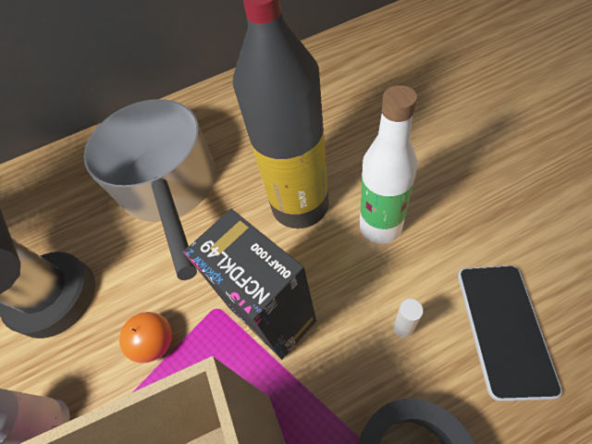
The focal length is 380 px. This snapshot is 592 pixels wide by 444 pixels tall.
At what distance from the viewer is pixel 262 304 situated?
328 millimetres

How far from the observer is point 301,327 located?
447 mm

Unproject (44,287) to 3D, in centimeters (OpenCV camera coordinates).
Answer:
(-31.6, 8.2, 48.1)

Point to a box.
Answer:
[255, 280]

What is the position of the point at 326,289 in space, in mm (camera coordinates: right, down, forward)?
(41, 89, 505)

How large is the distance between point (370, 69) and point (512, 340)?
519 millimetres

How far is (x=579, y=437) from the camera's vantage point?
15.41 inches

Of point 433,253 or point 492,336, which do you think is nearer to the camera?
point 492,336

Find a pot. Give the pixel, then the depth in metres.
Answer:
(147,155), 0.664 metres

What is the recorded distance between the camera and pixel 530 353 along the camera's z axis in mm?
429

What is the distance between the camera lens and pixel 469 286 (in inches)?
18.77

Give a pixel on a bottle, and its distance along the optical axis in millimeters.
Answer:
[283, 116], 372 millimeters

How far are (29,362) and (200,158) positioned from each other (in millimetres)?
351

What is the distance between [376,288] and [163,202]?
0.294m

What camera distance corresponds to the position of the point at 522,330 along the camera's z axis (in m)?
0.443

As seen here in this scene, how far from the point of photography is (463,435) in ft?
1.191

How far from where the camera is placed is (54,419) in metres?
0.432

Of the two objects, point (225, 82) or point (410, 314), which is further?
point (225, 82)

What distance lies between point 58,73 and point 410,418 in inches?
28.13
